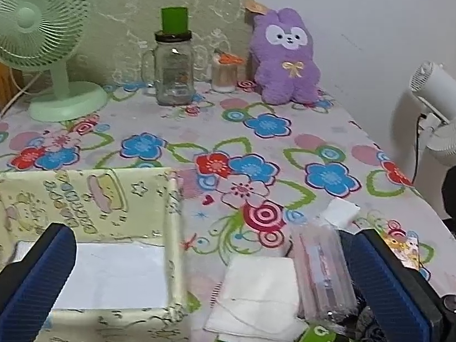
Nearer to camera: the green desk fan, or the purple plush?
Answer: the green desk fan
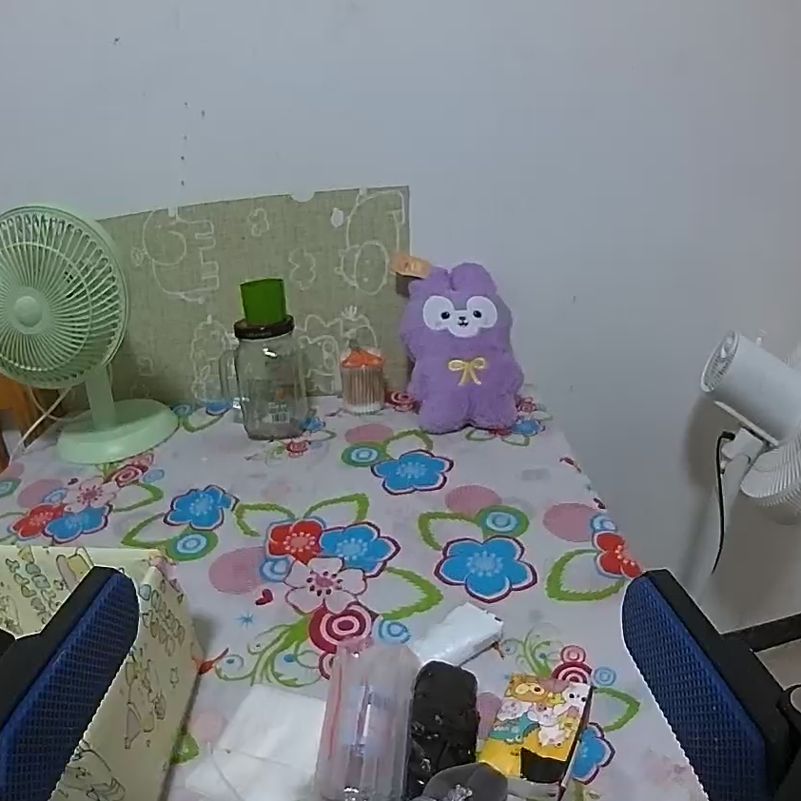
Nearer to camera: the green desk fan, or the purple plush toy?
Answer: the green desk fan
